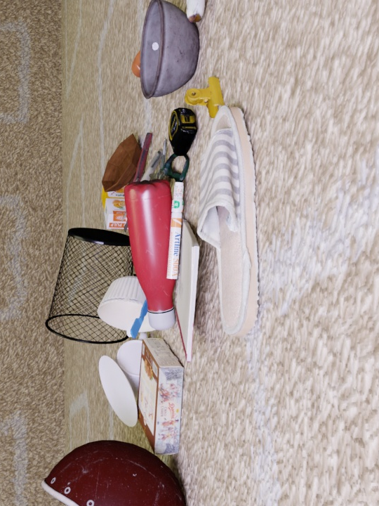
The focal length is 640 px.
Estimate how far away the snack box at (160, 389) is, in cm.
105.8
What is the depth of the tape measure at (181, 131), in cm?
95.4
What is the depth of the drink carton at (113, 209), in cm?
141.9
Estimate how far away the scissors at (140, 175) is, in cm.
121.5
